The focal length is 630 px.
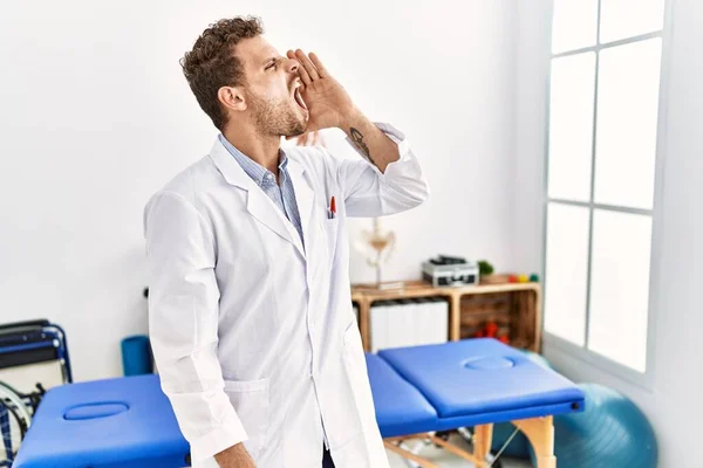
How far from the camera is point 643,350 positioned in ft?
9.45

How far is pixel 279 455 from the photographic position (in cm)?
143

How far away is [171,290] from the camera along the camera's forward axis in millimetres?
1296

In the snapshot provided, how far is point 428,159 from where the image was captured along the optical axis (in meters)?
3.68

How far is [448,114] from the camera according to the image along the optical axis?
12.1 feet

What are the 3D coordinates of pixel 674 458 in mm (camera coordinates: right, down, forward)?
(1381, 960, 2703)

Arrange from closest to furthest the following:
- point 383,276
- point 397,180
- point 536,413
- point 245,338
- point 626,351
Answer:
1. point 245,338
2. point 397,180
3. point 536,413
4. point 626,351
5. point 383,276

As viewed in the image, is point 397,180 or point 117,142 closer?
point 397,180

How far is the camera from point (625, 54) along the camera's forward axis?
9.61 feet

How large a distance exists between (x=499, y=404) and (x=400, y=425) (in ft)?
1.14

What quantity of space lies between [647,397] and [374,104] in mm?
2027

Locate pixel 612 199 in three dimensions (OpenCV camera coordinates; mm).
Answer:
(1265, -168, 3066)

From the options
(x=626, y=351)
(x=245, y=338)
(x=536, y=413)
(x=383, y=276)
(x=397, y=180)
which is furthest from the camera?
(x=383, y=276)

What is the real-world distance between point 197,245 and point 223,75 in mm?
406

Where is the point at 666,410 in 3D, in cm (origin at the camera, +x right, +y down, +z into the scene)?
(136, 76, 273)

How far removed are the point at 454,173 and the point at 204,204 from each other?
256cm

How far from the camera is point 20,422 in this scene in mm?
2789

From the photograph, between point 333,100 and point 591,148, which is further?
point 591,148

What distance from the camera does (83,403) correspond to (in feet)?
6.72

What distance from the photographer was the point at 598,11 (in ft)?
10.2

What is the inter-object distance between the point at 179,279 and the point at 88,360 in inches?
90.7

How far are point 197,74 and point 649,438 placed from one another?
2425mm

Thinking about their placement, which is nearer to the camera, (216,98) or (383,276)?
(216,98)
